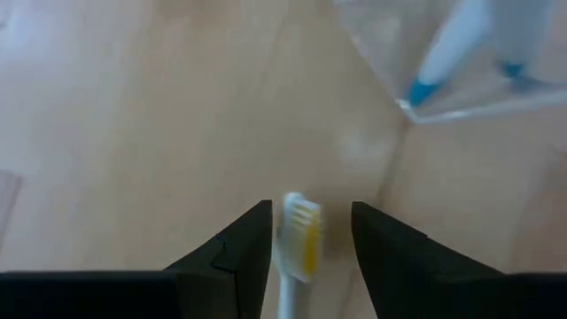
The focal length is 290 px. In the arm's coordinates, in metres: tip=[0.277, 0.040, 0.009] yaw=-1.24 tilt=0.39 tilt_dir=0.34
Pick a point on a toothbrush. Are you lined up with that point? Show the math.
Toothbrush: at (463, 31)
Going straight down, the gripper lands at: (312, 212)
Error right in the image ≈ 0.060 m
Error up in the image ≈ 0.069 m
Image right, in the arm's axes = (cos(yaw), sin(yaw)) = (cos(-1.24), sin(-1.24)) = (0.325, -0.946)
Image up, in the arm's axes = (-sin(yaw), cos(yaw)) = (0.946, 0.325)
Move = error right * image right + error up * image up = 0.060 * (0.325, -0.946) + 0.069 * (0.946, 0.325) = (0.085, -0.034) m
Target = tip + move = (0.277, 0.040) + (0.085, -0.034) = (0.362, 0.006) m
Length of the move = sqrt(0.085^2 + (-0.034)^2) = 0.092 m
Lined up (within 0.02 m)? 0.092 >= 0.02, so no
